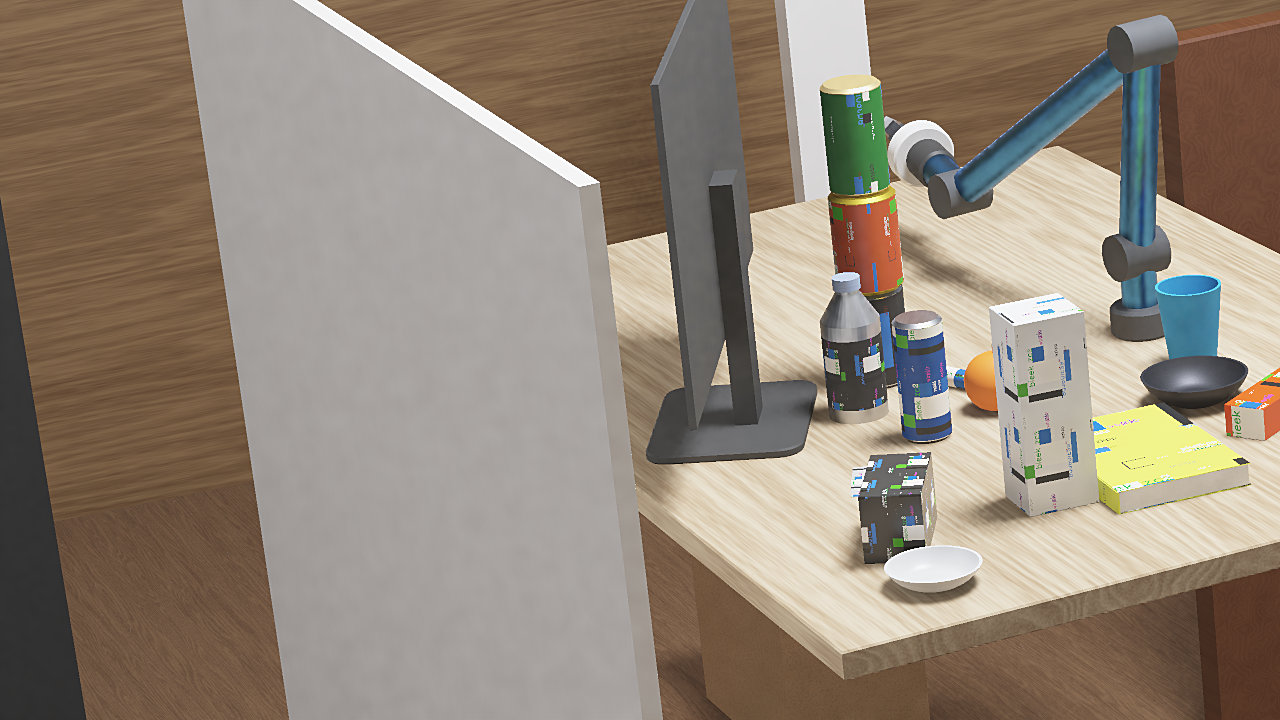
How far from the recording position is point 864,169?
460.9cm

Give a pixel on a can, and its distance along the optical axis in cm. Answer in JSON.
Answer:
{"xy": [855, 136], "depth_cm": 459.6}

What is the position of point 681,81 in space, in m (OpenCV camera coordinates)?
(0.042, -0.284, 4.373)

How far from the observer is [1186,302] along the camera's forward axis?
15.079ft

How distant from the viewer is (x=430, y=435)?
14.495ft

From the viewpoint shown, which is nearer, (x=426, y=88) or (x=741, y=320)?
(x=426, y=88)

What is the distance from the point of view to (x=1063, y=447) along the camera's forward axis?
4269mm

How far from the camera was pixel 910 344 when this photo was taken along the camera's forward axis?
176.18 inches

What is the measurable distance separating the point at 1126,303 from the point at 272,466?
106.4 cm

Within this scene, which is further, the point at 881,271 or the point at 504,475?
the point at 881,271

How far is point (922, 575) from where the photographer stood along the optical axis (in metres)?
4.16

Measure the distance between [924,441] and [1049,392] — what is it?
0.29 meters

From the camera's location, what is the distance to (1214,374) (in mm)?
4577

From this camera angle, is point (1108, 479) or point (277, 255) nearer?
point (1108, 479)

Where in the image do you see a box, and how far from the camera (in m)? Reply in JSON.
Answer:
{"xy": [1044, 404], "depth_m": 4.250}

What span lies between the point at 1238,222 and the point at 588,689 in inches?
71.94

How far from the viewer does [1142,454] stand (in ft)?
14.26

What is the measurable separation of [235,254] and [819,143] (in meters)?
1.54

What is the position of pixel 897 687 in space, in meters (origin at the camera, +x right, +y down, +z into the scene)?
(0.360, 0.458, 5.992)
